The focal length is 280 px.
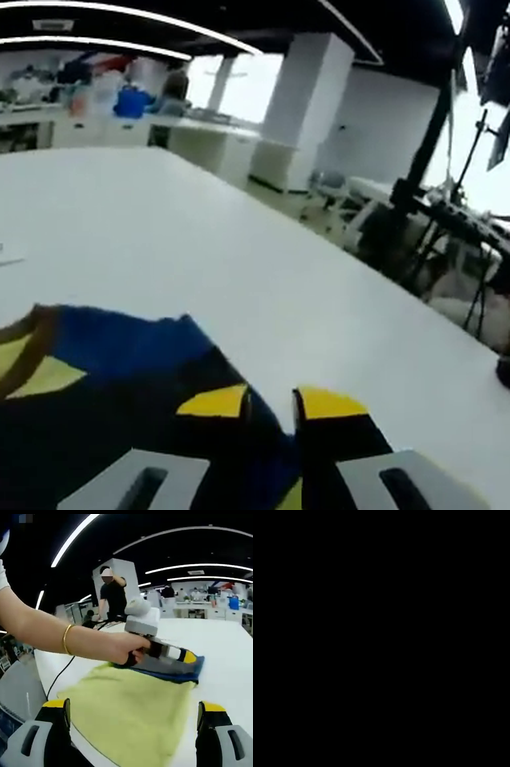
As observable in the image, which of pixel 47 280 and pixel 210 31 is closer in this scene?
pixel 47 280

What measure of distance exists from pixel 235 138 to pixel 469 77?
121.62 inches

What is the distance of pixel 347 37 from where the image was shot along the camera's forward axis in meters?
2.973

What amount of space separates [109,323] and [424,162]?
61.4 centimetres

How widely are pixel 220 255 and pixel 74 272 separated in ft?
0.543

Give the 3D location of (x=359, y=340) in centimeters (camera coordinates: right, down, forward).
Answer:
(10.1, 8.3, 25.2)

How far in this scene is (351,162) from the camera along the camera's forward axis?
4.076 metres

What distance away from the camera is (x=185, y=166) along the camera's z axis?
70.0cm

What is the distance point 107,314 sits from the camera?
0.641 feet

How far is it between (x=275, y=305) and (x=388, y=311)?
0.152m

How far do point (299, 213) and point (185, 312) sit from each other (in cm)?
331.7

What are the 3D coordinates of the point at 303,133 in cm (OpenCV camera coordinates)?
(62.5, -162.4, 347.4)

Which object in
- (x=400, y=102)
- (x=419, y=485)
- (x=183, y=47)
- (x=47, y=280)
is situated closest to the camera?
(x=419, y=485)

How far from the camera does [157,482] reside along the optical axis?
0.164 feet

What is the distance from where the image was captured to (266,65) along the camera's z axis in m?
4.187

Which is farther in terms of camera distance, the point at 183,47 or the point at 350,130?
the point at 183,47

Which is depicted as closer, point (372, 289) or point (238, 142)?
point (372, 289)

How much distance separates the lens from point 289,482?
0.116 meters

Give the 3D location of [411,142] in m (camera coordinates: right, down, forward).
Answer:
(2.253, -1.684, 3.447)

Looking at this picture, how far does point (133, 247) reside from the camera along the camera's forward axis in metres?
0.296

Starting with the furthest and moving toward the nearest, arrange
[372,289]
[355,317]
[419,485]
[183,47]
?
[183,47] > [372,289] > [355,317] > [419,485]

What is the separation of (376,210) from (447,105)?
55.29 inches

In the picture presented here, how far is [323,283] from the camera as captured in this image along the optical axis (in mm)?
337
